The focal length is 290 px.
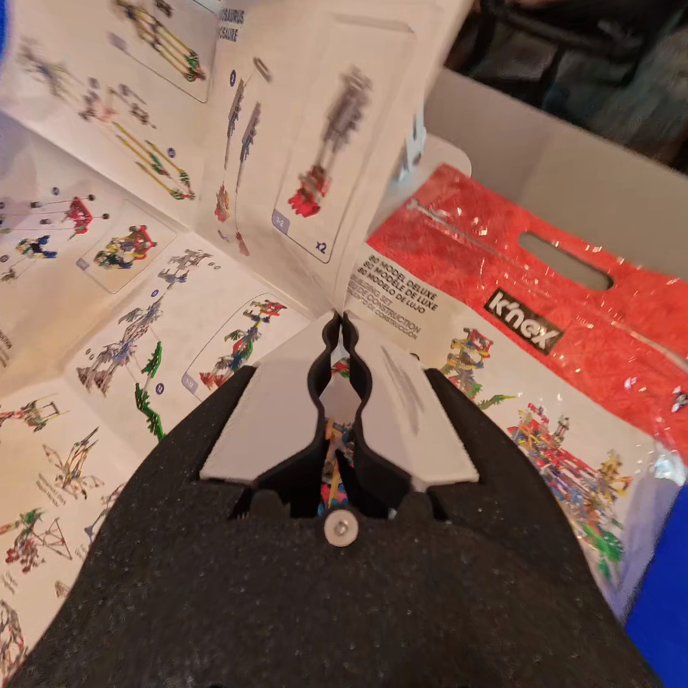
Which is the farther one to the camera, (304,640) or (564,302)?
(564,302)

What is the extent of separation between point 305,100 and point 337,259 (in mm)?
65

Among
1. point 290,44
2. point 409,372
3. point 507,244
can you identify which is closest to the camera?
point 409,372

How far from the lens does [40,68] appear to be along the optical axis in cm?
22.1

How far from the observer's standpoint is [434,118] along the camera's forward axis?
0.920 feet

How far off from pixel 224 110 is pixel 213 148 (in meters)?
0.024

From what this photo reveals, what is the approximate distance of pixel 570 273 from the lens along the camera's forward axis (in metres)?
0.218

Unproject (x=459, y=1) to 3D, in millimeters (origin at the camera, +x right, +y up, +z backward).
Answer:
(34, 101, -85)

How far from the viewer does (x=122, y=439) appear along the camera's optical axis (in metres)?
0.183

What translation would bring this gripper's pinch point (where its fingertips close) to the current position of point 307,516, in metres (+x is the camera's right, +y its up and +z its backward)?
(-0.021, -0.114, -0.014)

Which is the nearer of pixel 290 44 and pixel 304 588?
pixel 304 588

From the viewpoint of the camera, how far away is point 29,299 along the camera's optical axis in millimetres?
229

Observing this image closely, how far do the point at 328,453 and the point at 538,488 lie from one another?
13.2cm

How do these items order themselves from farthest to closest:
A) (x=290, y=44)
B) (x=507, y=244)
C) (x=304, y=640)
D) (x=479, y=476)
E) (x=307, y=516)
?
1. (x=507, y=244)
2. (x=307, y=516)
3. (x=290, y=44)
4. (x=479, y=476)
5. (x=304, y=640)

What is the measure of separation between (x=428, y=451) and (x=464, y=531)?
0.064 ft

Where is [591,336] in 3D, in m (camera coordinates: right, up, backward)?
(0.168, 0.005, -0.196)

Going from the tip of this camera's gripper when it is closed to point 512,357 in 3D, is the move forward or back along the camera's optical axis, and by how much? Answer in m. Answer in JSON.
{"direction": "forward", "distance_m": 0.041}

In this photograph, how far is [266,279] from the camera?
0.690 ft

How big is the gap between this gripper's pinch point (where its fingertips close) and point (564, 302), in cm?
16.5

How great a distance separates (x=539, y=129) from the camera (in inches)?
10.62

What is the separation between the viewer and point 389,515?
165mm

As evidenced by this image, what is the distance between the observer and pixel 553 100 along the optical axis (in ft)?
3.602

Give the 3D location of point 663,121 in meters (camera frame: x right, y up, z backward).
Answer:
(1.389, 0.967, -1.255)

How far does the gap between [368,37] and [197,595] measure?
156 mm

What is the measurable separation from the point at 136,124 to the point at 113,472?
248 mm

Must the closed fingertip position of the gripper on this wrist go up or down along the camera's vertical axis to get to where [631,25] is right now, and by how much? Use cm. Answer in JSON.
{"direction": "up", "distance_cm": 76.8}

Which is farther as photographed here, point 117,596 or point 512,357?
point 512,357
